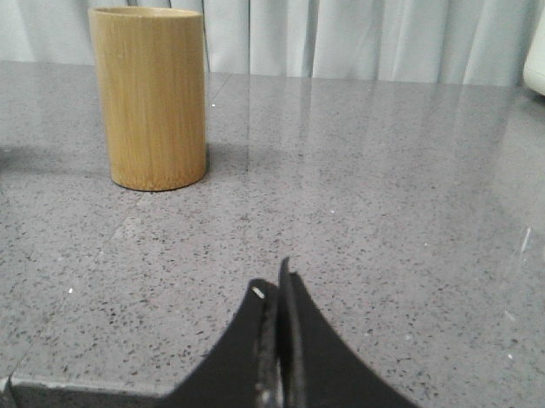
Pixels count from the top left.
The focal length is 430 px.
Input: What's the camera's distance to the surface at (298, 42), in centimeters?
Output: 71.0cm
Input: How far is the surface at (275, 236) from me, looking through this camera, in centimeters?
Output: 29.1cm
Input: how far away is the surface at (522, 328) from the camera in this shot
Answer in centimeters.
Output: 22.2cm
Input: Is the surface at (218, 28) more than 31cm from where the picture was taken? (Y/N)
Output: Y
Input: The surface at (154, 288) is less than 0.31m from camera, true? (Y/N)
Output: Y
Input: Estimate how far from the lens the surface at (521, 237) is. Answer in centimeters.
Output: 29.9cm
